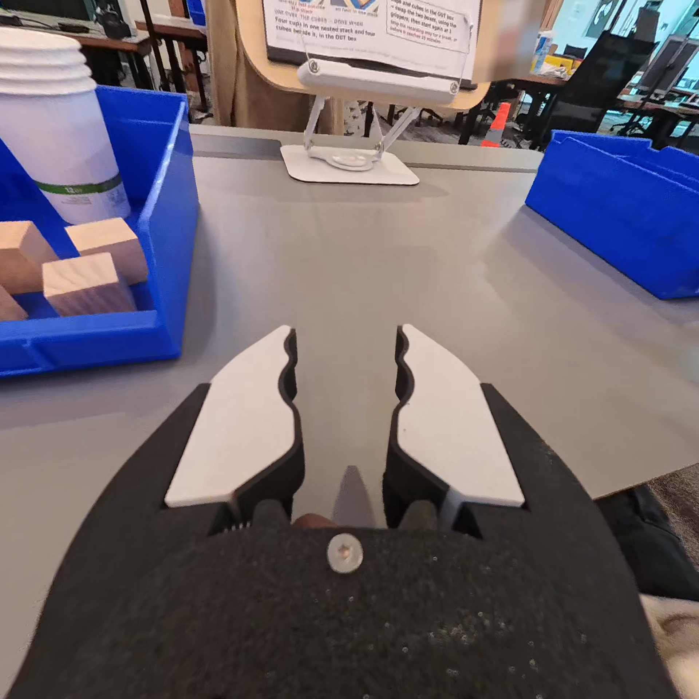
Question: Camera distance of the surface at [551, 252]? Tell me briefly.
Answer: The distance between the lens and the surface at [551, 252] is 39.9 centimetres.

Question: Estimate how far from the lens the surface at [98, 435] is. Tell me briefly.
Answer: The camera sees the surface at [98, 435] at a depth of 17.0 centimetres.

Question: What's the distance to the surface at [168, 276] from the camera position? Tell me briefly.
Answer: In camera coordinates, the surface at [168, 276] has a depth of 17.9 centimetres.

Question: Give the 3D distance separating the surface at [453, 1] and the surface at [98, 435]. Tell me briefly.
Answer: The distance of the surface at [453, 1] from the surface at [98, 435] is about 60.0 centimetres.

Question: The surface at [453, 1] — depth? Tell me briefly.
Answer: The surface at [453, 1] is at a depth of 37.3 centimetres.

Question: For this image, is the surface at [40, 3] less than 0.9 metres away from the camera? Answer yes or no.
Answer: No.

